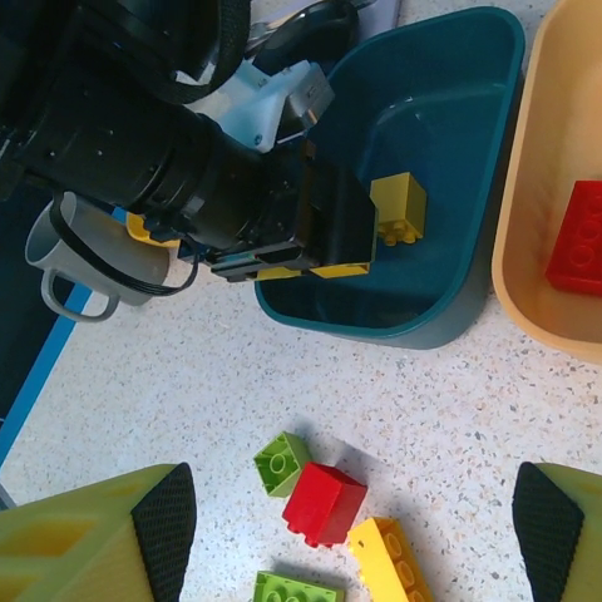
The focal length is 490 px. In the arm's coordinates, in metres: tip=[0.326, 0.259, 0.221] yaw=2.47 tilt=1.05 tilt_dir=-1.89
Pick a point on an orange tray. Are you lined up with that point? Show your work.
Orange tray: pixel (533, 270)
Spot straight below the gripper: (565, 535)
Error right in the picture ≈ 0.015 m (measured parallel to the ground, though from here the point appears left of the landing spot)
Error up in the picture ≈ 0.140 m
Picture right, in the arm's axes = (cos(yaw), sin(yaw)) = (cos(2.47), sin(2.47)) = (-0.783, 0.622)
Picture up, in the arm's axes = (-sin(yaw), cos(yaw)) = (-0.622, -0.783)
Move = error right · picture right + error up · picture up = 0.015 · (-0.783, 0.622) + 0.140 · (-0.622, -0.783) = (-0.099, -0.100) m
Target = tip + move = (0.326, 0.259) + (-0.099, -0.100) = (0.227, 0.159) m
Length of the move = √((-0.099)² + (-0.100)²) = 0.141 m
Lined up (within 0.02 m)? 0.141 ≥ 0.02, so no
